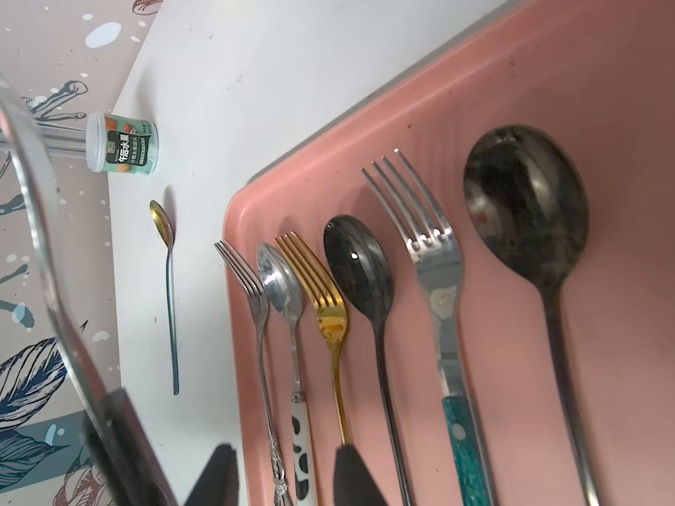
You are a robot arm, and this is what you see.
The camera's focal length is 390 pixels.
If the silver fork at x=220, y=244 were pushed directly away from the centre of the photo, which way would it move in the image, right or left?
1: left 2: right
1: left
In a depth map from this camera where larger values mean farther, would the silver fork at x=220, y=244 have a larger value than the glossy black metal spoon at x=523, y=189?
1: no 2: yes
2: yes
If the arm adds an item to the right end of the row formed by the glossy black metal spoon at x=523, y=189 and the silver fork at x=220, y=244, which one does it go next to, the silver fork at x=220, y=244 or the glossy black metal spoon at x=523, y=189?
1: the glossy black metal spoon 2: the silver fork
1: the glossy black metal spoon
Which vertical rule-of-thirds line is the glossy black metal spoon at x=523, y=189 farther from: right or left?
1: right 2: left
2: left
